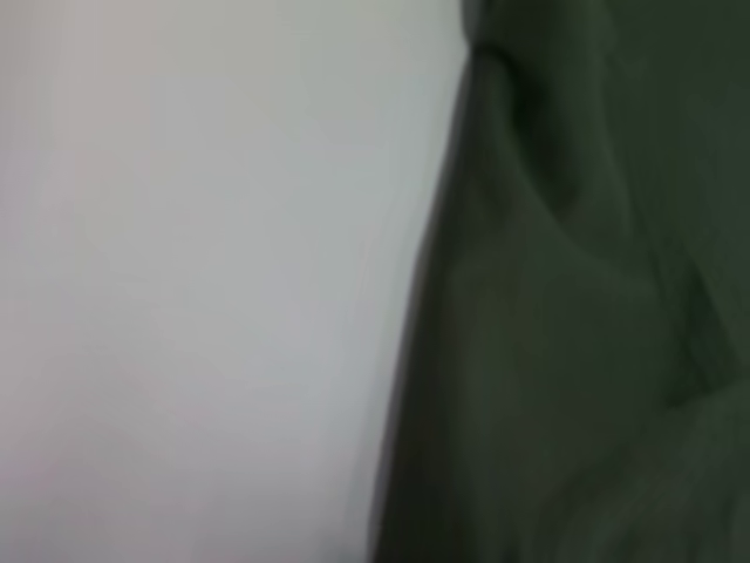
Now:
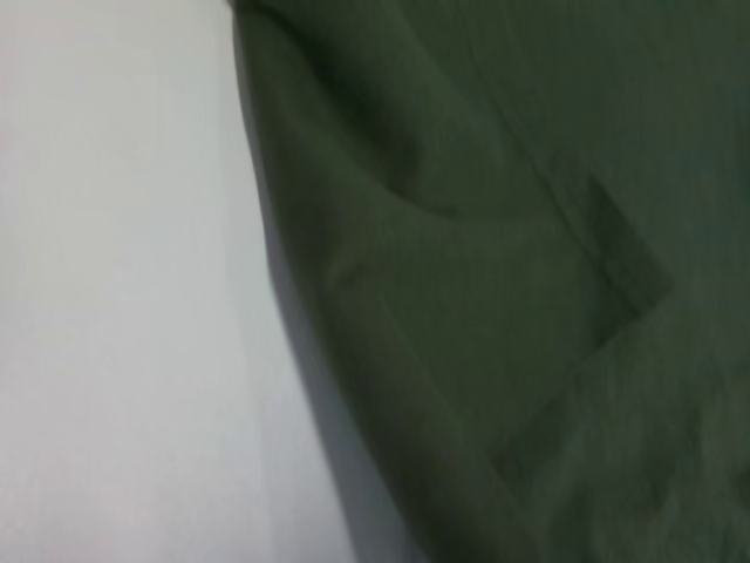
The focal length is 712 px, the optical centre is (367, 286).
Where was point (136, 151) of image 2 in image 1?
[369, 131]
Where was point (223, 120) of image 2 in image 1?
[432, 125]
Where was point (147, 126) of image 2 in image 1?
[381, 113]
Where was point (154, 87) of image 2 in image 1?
[393, 84]
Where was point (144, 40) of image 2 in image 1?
[394, 46]
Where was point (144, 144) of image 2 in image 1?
[376, 127]
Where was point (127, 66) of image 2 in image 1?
[378, 62]
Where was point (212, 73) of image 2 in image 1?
[433, 85]
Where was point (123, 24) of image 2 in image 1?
[383, 29]
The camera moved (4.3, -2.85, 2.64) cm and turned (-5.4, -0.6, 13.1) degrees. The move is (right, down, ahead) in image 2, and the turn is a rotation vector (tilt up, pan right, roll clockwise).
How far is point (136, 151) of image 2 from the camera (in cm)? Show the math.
In image 1: (369, 131)
Lens distortion: small
Corrected for the turn = (369, 131) rotated by (5.4, 0.6, -13.1) degrees = (333, 63)
Shift in x = 333 − 136 = 197 px
Pixels from centre = 333 − 367 = -34 px
Depth = (focal length × move right − pixels from centre × move ahead) / shift = (712 × 4.3 − (-34) × 2.64) / 197 = (3061.6 − (-89.76)) / 197 = 3151.36 / 197 = 16.0 cm
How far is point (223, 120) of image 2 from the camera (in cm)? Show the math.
In image 1: (432, 125)
Lens distortion: small
Corrected for the turn = (432, 125) rotated by (5.4, 0.6, -13.1) degrees = (394, 41)
Shift in x = 394 − 223 = 171 px
Pixels from centre = 394 − 367 = 27 px
Depth = (focal length × move right − pixels from centre × move ahead) / shift = (712 × 4.3 − 27 × 2.64) / 171 = (3061.6 − 71.28) / 171 = 2990.32 / 171 = 17.5 cm
